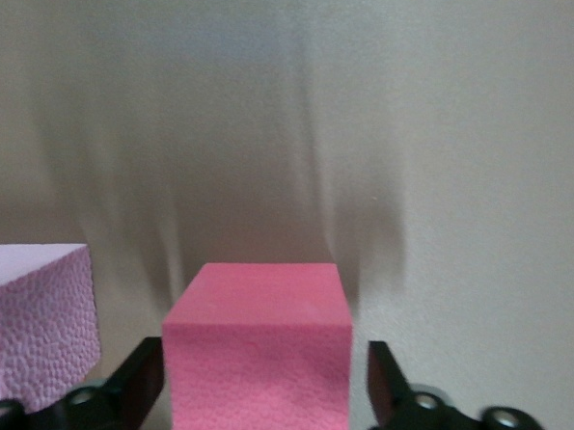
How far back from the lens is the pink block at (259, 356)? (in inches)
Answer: roughly 4.6 inches
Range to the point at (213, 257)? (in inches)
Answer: roughly 6.8 inches
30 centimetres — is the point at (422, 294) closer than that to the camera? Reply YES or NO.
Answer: YES
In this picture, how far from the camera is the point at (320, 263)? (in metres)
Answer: roughly 0.170 metres
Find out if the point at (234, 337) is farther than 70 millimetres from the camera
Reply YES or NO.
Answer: YES
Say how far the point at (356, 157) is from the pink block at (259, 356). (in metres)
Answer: roughly 0.091 metres
